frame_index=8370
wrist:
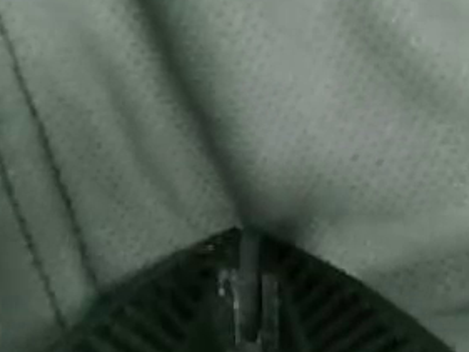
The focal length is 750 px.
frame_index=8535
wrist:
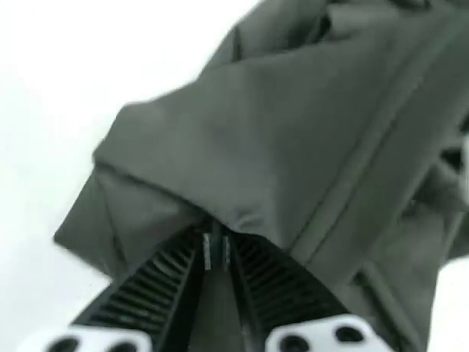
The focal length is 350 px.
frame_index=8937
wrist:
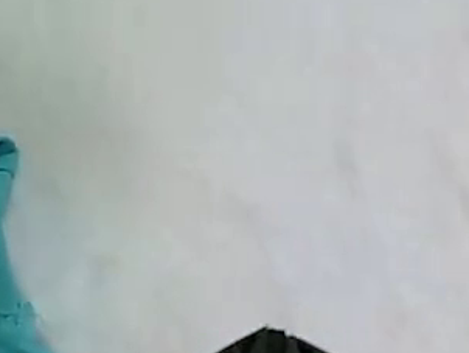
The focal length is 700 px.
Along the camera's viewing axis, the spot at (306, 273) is 19 centimetres out.
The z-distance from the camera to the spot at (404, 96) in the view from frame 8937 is 18 centimetres.
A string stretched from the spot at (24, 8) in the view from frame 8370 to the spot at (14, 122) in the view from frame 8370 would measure 2 centimetres.
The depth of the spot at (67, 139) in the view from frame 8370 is 13 centimetres.
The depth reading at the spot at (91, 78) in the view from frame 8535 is 14 centimetres.
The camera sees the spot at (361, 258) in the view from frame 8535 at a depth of 13 centimetres.
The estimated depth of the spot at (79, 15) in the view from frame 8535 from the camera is 14 centimetres.
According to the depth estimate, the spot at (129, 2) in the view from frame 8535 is 13 centimetres from the camera.
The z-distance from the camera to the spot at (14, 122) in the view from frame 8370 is 13 centimetres.
